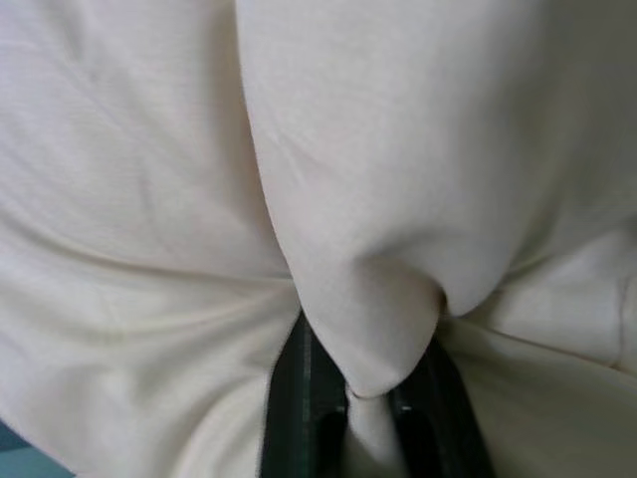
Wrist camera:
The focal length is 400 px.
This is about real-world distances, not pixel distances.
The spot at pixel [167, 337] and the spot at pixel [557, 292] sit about 9.5 centimetres from each other.
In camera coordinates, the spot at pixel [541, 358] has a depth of 8.9 centimetres.
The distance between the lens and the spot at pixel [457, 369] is 7.0 centimetres.
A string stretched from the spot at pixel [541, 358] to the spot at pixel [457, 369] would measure 3.2 centimetres.
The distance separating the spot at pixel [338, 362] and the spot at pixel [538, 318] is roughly 5.2 centimetres.
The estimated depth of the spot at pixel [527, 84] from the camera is 9.9 centimetres.
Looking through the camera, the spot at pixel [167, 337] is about 10.3 centimetres away.
